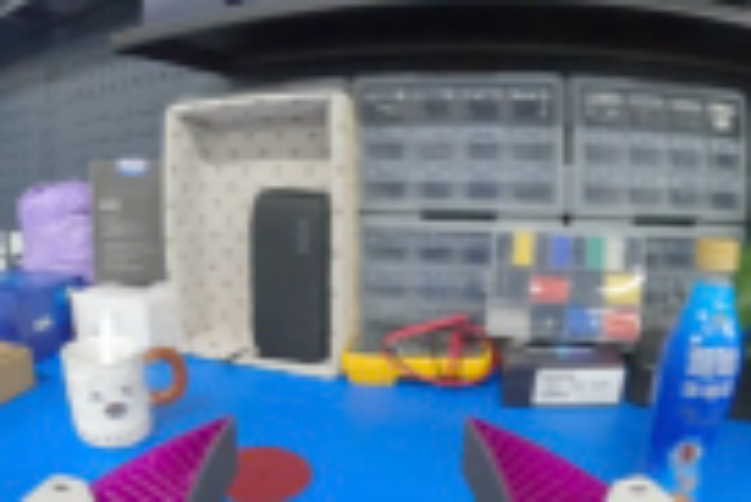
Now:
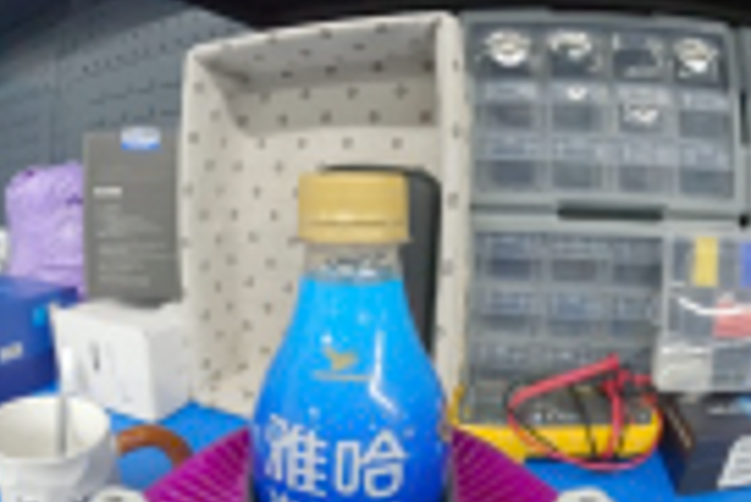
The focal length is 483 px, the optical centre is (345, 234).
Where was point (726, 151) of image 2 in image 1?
[548, 169]
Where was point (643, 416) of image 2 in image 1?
[477, 353]
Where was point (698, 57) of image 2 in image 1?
[531, 102]
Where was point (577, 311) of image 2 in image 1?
[438, 283]
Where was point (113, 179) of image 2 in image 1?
[113, 195]
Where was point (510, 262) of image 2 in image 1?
[389, 249]
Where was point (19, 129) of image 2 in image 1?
[10, 144]
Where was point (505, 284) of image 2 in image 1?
[385, 265]
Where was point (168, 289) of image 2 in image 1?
[156, 273]
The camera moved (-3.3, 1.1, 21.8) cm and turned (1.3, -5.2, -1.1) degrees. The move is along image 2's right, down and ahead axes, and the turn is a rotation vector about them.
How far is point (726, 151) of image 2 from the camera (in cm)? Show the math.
In image 1: (548, 169)
Lens distortion: too large to triangulate
Depth ≈ 32.7 cm
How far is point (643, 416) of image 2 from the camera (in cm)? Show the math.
In image 1: (477, 353)
Lens distortion: too large to triangulate
Depth ≈ 31.4 cm
